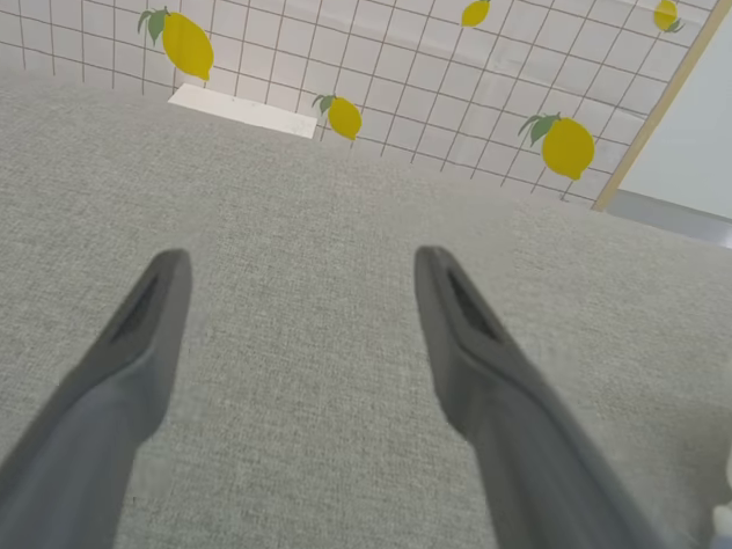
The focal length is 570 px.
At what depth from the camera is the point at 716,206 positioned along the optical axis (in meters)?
1.152

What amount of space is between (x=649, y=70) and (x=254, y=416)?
0.821 meters

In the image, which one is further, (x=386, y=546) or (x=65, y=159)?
(x=65, y=159)

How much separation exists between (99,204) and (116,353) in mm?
194

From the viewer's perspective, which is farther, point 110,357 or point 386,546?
point 386,546

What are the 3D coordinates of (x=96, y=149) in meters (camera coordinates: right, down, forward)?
(-0.144, -0.067, 0.281)

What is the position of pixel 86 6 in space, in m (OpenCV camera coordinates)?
(-0.415, -0.401, 0.760)

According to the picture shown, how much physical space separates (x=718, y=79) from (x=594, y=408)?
97.4 centimetres

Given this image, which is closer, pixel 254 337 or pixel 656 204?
pixel 254 337

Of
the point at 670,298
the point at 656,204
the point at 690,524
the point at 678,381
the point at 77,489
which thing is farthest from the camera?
the point at 656,204

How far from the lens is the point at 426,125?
2.865ft

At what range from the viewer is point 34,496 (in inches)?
2.36

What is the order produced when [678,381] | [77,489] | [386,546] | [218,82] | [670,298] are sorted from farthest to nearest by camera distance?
[218,82]
[670,298]
[678,381]
[386,546]
[77,489]

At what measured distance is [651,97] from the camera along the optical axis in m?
0.836

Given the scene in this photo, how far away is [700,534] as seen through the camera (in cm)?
20.8

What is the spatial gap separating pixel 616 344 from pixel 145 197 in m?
0.229

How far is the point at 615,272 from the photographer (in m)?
0.330

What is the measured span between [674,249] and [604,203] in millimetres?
591

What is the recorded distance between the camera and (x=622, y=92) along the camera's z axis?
0.832m

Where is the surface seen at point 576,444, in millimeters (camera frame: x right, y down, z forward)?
(24, 20, 71)

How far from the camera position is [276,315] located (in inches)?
8.83

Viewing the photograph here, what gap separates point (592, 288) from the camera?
30.7 cm

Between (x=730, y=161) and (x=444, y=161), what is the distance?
0.561 meters
